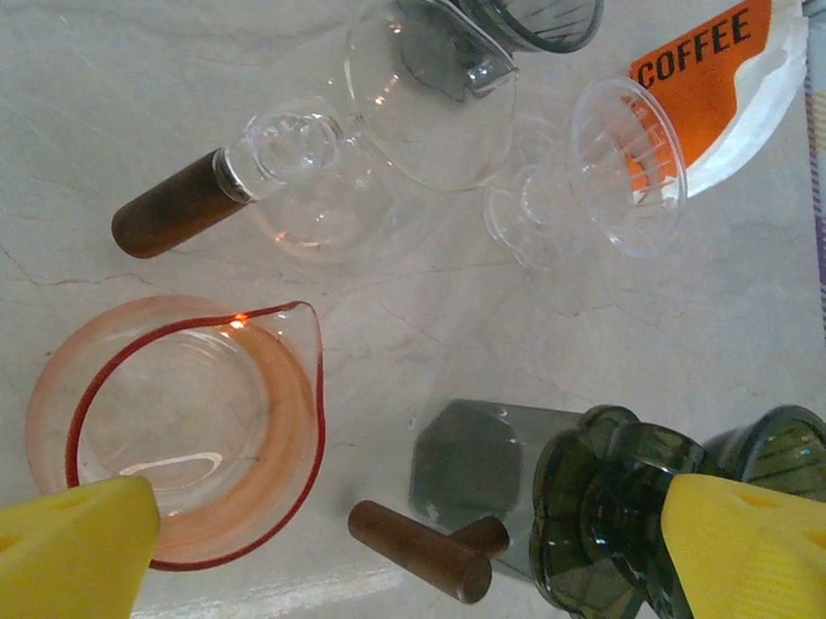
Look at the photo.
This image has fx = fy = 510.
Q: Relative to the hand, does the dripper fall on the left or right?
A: right
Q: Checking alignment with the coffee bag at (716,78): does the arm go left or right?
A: right
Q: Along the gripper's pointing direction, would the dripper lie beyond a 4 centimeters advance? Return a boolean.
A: true
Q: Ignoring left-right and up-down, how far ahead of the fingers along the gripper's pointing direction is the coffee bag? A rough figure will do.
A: roughly 34 centimeters
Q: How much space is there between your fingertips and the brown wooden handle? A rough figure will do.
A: roughly 13 centimeters
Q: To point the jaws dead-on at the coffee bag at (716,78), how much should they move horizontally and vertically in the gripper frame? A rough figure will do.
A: right: 23 centimeters; up: 6 centimeters
